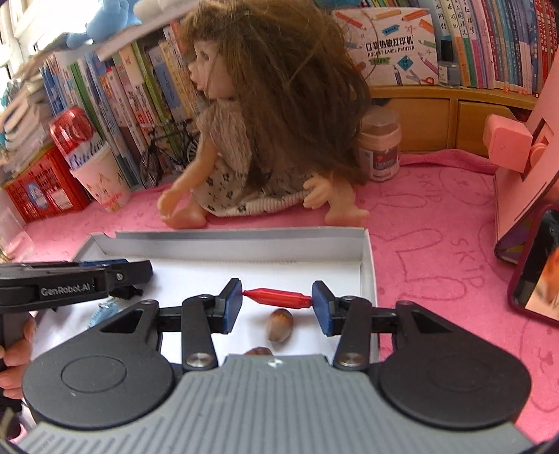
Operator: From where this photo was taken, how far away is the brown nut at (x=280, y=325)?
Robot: 15.4 cm from the camera.
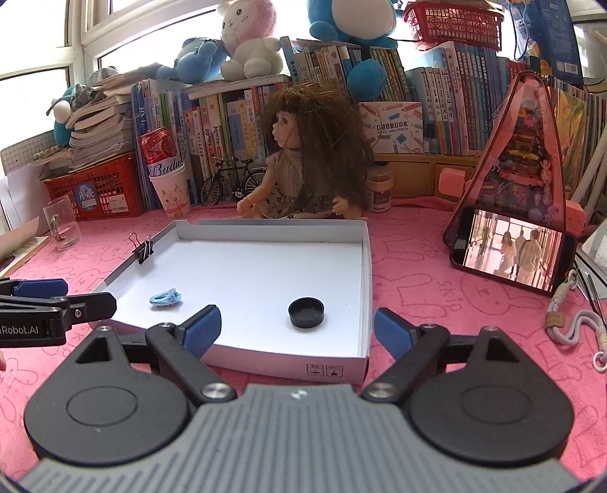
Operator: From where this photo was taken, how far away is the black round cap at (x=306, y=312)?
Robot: 26.4 cm from the camera.
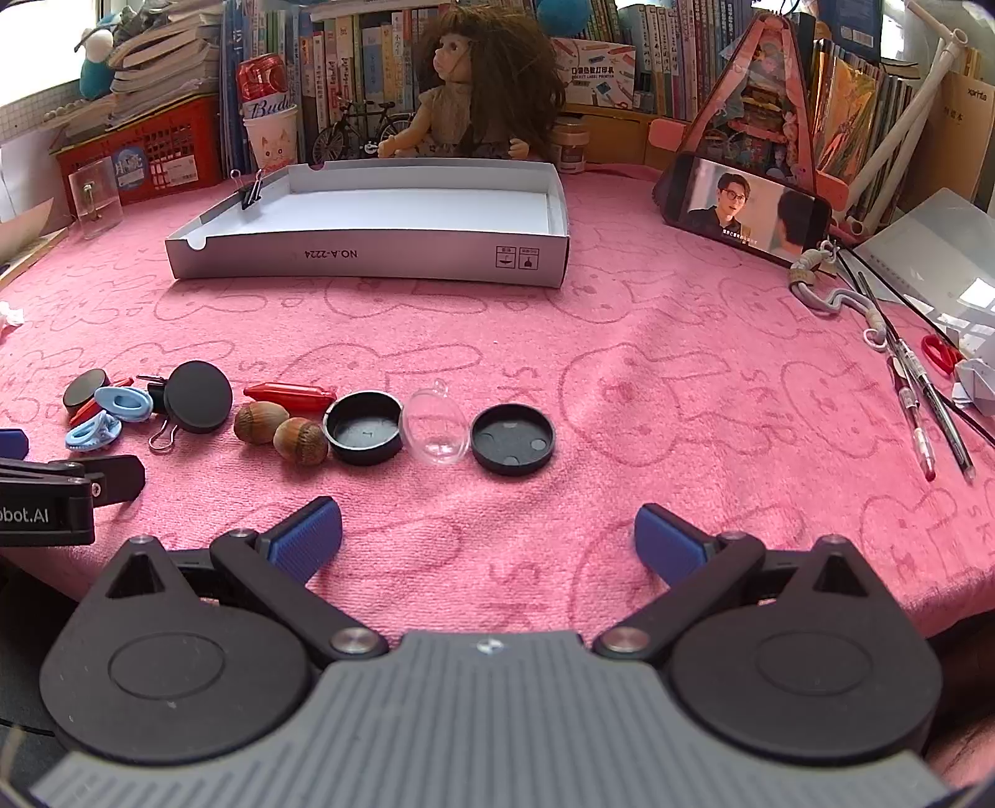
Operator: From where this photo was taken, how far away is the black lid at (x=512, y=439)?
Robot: 18.7 cm from the camera.
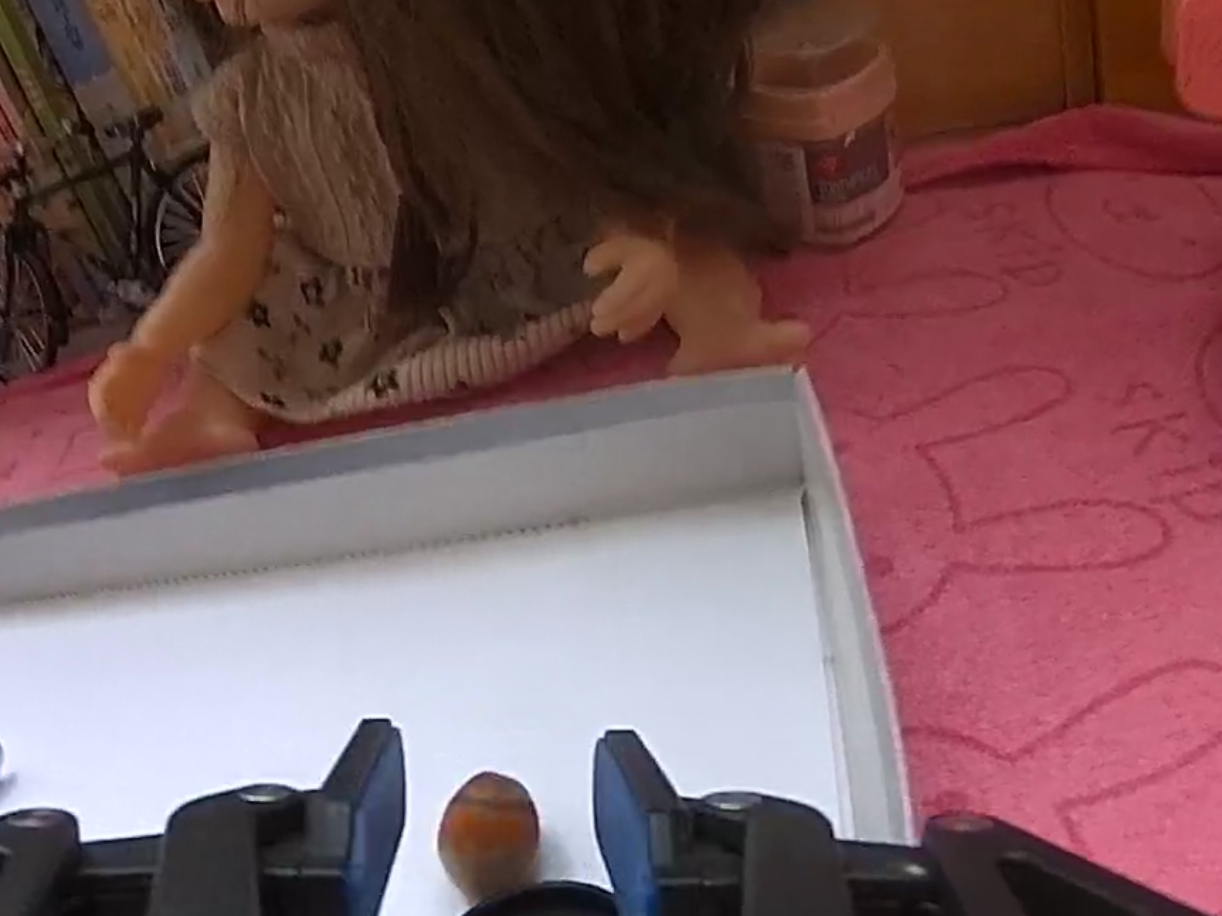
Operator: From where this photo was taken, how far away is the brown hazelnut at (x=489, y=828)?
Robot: 18.1 cm from the camera.
